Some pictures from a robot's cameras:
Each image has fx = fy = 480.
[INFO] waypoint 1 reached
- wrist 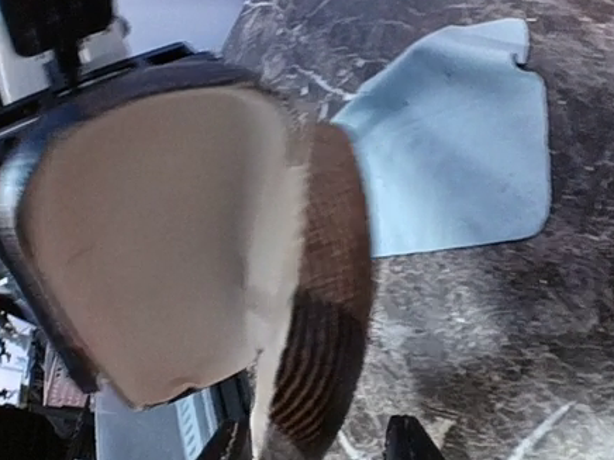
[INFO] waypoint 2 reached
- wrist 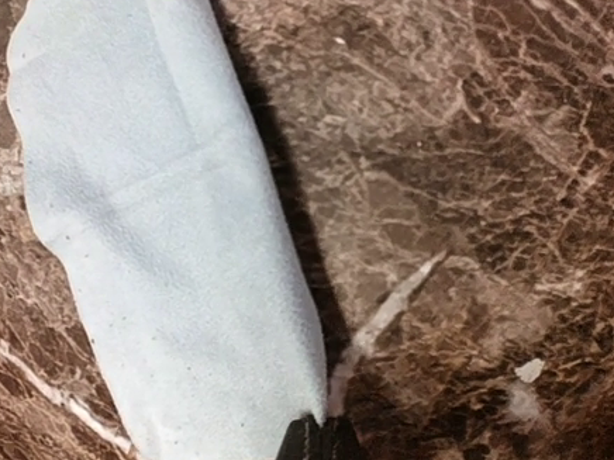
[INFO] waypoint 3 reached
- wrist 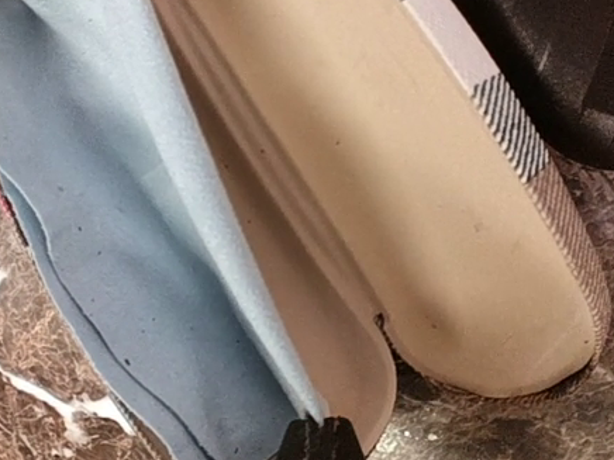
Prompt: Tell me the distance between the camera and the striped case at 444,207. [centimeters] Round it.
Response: Depth: 8 cm.

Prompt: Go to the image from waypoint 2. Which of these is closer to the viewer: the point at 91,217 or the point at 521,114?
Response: It's the point at 521,114.

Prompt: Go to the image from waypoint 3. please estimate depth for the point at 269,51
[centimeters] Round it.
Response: Around 10 cm.

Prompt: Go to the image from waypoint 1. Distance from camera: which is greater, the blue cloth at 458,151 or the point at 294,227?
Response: That's the blue cloth at 458,151.

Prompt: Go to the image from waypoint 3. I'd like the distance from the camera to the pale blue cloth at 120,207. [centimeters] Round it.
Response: 10 cm from the camera.

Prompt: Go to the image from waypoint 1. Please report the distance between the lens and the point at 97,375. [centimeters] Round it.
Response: About 11 cm.

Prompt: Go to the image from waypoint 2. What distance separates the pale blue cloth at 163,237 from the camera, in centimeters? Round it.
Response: 11 cm, roughly.

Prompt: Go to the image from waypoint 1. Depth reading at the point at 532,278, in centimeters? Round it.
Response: It's about 17 cm away.

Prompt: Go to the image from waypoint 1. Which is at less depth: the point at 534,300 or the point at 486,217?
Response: The point at 534,300 is in front.

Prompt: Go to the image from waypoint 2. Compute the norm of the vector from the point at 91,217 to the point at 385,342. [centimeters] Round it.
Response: Around 8 cm, point to point.

